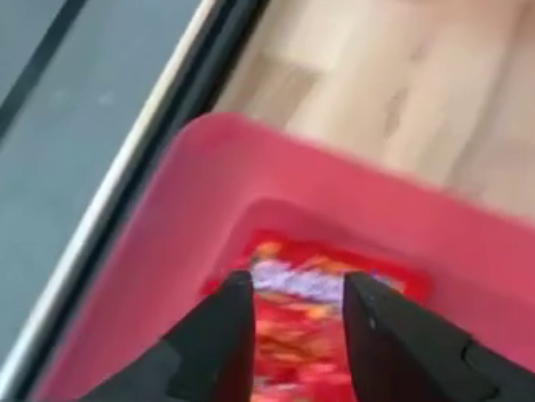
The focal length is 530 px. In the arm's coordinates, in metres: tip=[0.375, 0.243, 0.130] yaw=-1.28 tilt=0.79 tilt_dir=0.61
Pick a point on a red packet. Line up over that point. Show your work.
Red packet: at (300, 344)
Going straight down, the gripper lands at: (371, 357)
Error right in the picture ≈ -0.025 m
Error up in the picture ≈ 0.003 m
Picture right, in the arm's axes = (cos(yaw), sin(yaw)) = (cos(-1.28), sin(-1.28)) = (0.287, -0.958)
Picture up, in the arm's axes = (-sin(yaw), cos(yaw)) = (0.958, 0.287)
Move = error right × picture right + error up × picture up = -0.025 × (0.287, -0.958) + 0.003 × (0.958, 0.287) = (-0.004, 0.025) m
Target = tip + move = (0.375, 0.243) + (-0.004, 0.025) = (0.371, 0.268) m
Length of the move = √((-0.004)² + 0.025²) = 0.025 m
Lined up before the move (within 0.02 m)? 0.025 ≥ 0.02, so no
